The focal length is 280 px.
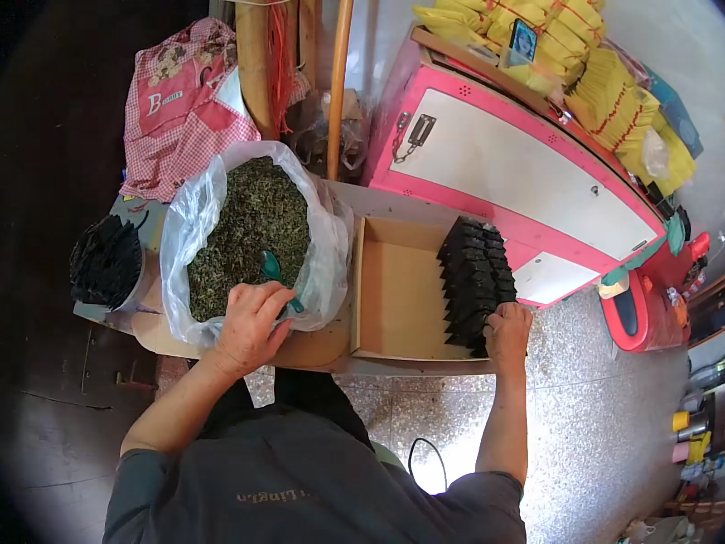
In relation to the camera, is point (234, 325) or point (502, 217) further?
point (502, 217)

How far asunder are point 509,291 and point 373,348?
30.1cm

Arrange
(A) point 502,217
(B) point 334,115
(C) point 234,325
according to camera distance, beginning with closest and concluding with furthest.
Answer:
(C) point 234,325 → (B) point 334,115 → (A) point 502,217

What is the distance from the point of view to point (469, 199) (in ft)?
2.547

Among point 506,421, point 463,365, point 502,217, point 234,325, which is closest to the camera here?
point 234,325

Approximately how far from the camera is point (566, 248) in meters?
0.850

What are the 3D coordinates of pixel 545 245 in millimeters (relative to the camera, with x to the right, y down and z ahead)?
(660, -96, 847)

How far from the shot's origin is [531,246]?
878 millimetres

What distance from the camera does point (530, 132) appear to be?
1.587ft

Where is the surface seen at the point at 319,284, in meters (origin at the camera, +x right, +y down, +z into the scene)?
(-0.072, 0.021, 0.465)

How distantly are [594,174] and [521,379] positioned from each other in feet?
1.987

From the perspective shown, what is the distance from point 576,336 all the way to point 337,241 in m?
1.747

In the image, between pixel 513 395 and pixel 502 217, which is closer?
pixel 513 395

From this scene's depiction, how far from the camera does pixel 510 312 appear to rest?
421mm

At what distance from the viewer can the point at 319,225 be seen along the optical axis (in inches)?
18.88

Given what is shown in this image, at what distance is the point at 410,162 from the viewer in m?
0.622

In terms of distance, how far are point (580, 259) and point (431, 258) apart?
2.534ft

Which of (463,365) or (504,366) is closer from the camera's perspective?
(504,366)

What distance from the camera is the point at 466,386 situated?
1.100m

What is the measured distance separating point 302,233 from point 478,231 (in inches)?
14.25

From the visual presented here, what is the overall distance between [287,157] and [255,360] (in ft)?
1.185

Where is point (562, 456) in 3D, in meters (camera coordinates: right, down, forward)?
(1.134, 1.085, 1.023)

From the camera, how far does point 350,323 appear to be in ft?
1.723
